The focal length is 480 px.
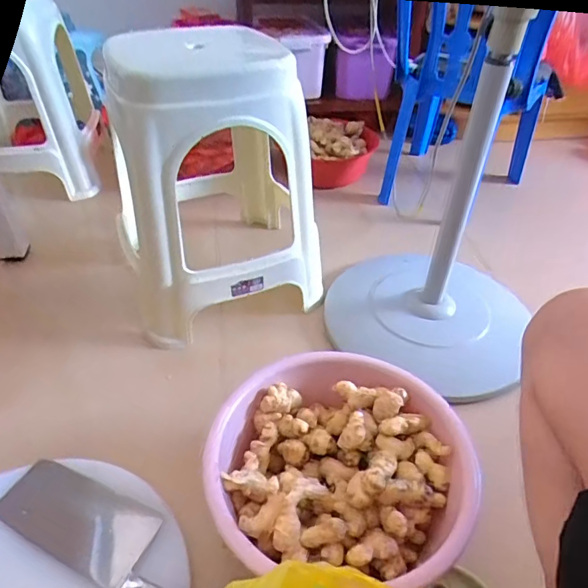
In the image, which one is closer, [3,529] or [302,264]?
[3,529]

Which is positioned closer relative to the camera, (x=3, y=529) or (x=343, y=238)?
(x=3, y=529)

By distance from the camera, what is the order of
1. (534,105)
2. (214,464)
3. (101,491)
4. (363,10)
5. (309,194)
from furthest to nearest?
(363,10), (534,105), (309,194), (101,491), (214,464)

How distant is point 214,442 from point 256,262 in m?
0.34

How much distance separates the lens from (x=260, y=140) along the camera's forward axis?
3.195ft

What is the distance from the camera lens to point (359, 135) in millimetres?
1406

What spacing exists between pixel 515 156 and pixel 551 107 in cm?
24.3

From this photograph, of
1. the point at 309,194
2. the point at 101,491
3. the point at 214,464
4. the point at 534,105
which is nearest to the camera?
the point at 214,464

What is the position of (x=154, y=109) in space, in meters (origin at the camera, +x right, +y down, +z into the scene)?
(-0.185, -0.245, 0.635)

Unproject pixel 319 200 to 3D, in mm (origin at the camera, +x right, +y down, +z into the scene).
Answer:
(66, -241, 1239)

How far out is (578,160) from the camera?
1.51m

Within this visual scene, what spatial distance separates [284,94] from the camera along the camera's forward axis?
0.68 meters

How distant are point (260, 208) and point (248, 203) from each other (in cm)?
3.0

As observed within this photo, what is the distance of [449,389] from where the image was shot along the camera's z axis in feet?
2.80

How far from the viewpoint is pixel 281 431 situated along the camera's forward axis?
64.0 centimetres

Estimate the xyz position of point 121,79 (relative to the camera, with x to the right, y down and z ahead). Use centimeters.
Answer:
(-23.9, -29.7, 66.4)

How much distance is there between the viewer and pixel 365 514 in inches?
21.47

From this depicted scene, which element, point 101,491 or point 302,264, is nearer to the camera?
point 101,491

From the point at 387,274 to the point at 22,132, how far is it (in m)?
1.20

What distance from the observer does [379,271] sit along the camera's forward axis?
1.01 m

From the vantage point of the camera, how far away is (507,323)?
0.87 m

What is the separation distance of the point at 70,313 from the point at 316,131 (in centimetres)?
78.9

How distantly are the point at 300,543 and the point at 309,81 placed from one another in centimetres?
141.4
